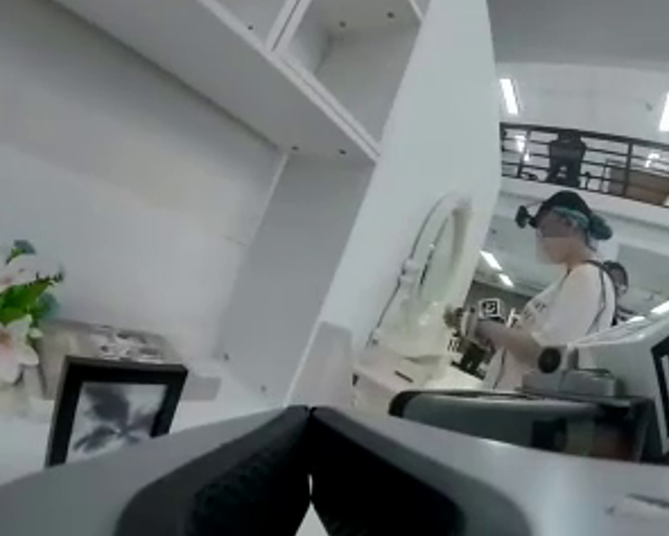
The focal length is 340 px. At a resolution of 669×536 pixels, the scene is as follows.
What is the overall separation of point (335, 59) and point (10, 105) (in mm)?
654

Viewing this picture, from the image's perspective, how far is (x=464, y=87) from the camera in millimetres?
1440

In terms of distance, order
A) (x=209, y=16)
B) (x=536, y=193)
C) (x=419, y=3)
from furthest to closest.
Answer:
(x=536, y=193) → (x=419, y=3) → (x=209, y=16)

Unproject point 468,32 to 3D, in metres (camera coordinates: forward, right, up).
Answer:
(1.354, 0.653, 1.096)

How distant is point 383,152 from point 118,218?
0.492 metres

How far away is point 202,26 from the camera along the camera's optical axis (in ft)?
1.086

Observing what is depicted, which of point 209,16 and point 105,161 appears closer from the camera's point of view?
point 209,16

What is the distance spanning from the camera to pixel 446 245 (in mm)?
1767

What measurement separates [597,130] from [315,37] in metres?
4.838

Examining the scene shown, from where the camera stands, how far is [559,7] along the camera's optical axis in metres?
3.233

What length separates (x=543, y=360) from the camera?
21.3cm

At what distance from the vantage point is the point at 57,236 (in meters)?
0.443

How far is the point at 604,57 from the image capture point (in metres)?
3.192

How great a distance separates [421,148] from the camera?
4.143 feet

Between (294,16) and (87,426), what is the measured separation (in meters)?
0.517

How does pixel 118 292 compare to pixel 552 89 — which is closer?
pixel 118 292

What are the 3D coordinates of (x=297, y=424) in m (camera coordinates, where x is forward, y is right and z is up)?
(0.101, -0.011, -0.049)

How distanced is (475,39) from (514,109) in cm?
373.8

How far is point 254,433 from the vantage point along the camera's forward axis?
0.092 m

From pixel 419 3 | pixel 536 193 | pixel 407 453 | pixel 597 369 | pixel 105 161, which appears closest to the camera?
pixel 407 453

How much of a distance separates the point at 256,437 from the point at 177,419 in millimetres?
460

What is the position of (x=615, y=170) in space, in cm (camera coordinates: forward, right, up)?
(348.6, 349.0, 113.7)

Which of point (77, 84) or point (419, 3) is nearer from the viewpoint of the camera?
point (77, 84)
